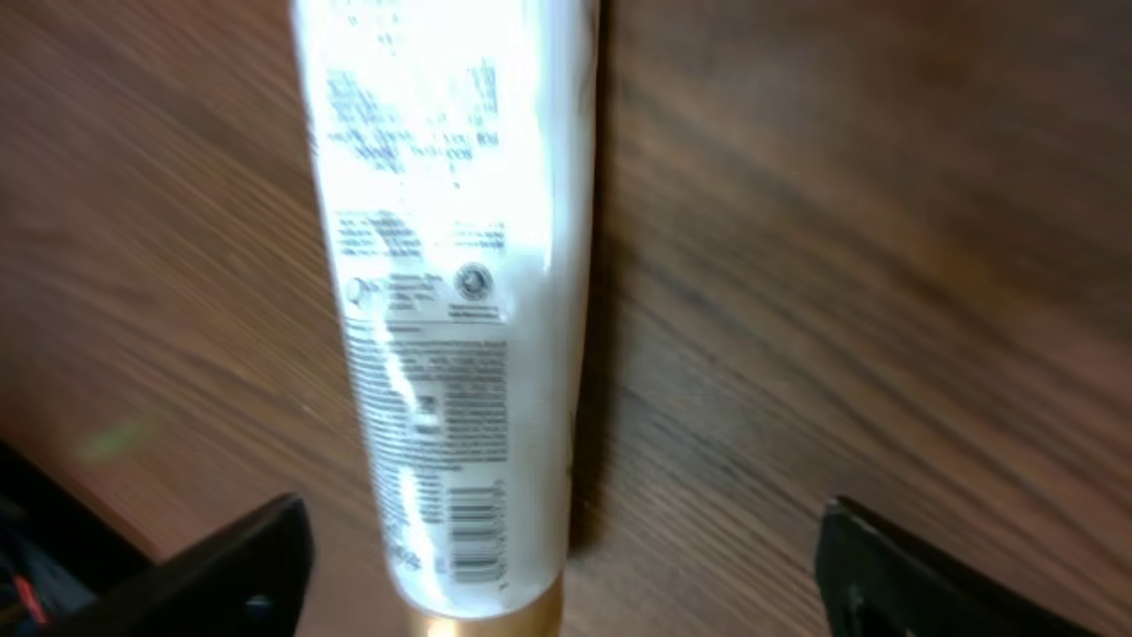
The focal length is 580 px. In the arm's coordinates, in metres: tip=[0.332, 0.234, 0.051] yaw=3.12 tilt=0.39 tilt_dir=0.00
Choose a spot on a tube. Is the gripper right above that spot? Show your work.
Tube: pixel (450, 80)
Spot straight below the gripper: (651, 362)
Gap right in the picture ≈ -0.036 m
Gap up in the picture ≈ 0.066 m
Picture right, in the arm's axes = (cos(yaw), sin(yaw)) = (cos(3.12), sin(3.12)) = (-1.000, 0.022)
Picture up, in the arm's axes = (-sin(yaw), cos(yaw)) = (-0.022, -1.000)
Move = gap right × picture right + gap up × picture up = -0.036 × (-1.000, 0.022) + 0.066 × (-0.022, -1.000) = (0.035, -0.067) m
Target = tip + move = (0.332, 0.234) + (0.035, -0.067) = (0.367, 0.167) m
Distance to move = √(0.035² + (-0.067)²) = 0.076 m
Lined up (within 0.02 m)? 0.076 ≥ 0.02, so no
